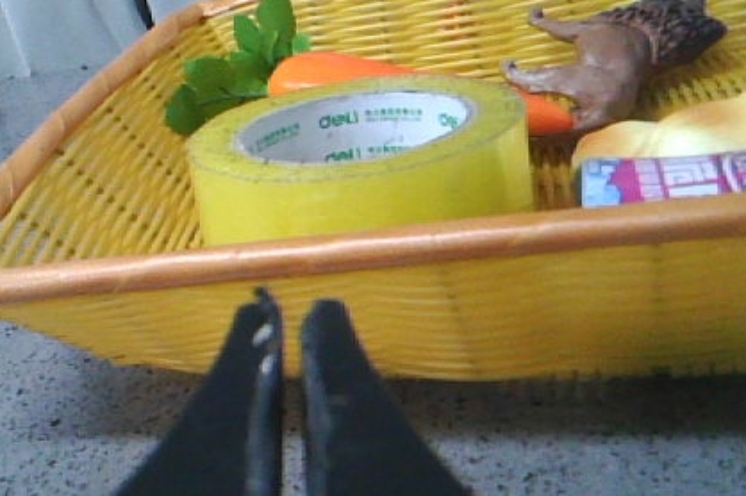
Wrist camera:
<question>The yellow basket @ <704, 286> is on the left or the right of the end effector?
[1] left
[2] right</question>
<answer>2</answer>
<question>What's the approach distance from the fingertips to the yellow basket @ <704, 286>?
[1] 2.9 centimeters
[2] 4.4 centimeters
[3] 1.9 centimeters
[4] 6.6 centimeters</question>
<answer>4</answer>
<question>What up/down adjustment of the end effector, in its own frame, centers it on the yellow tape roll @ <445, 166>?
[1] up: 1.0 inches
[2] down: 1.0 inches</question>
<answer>2</answer>
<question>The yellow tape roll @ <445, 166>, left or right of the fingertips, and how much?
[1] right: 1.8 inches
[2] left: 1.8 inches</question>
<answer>1</answer>
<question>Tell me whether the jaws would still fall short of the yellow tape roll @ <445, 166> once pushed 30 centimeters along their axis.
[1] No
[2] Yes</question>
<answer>1</answer>
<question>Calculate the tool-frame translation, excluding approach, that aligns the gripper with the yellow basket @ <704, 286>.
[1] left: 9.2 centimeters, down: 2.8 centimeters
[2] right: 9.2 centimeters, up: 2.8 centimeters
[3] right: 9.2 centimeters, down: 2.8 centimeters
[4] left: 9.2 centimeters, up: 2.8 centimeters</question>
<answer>3</answer>
